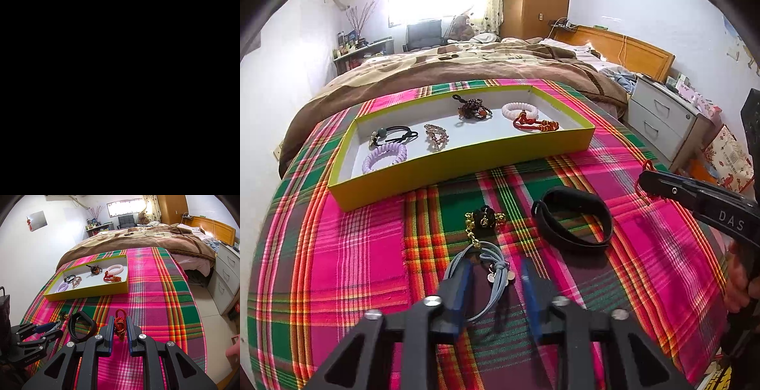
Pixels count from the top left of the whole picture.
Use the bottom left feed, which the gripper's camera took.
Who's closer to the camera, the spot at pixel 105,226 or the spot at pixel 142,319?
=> the spot at pixel 142,319
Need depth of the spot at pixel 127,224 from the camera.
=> 201.9 cm
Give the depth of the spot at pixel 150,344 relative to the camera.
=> 6.3 cm
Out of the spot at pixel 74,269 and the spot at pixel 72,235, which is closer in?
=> the spot at pixel 74,269
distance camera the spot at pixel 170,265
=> 24.3 cm
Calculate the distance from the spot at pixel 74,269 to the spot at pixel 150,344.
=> 36.1 cm
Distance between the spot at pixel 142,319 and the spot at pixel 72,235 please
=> 237.8 cm
